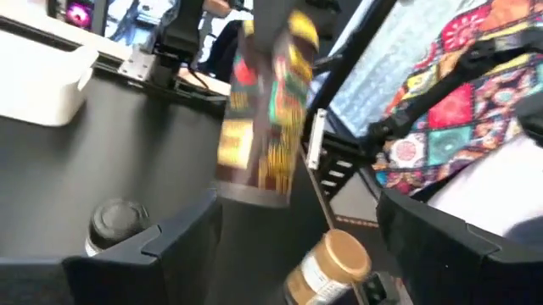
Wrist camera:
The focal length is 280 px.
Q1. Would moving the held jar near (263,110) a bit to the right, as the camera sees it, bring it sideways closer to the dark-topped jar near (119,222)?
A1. no

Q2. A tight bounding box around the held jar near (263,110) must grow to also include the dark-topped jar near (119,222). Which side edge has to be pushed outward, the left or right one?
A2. left

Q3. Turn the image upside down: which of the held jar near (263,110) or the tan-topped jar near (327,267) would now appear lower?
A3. the held jar

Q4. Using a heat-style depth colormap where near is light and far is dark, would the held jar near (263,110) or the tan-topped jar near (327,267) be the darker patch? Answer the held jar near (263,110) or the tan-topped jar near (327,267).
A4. the tan-topped jar

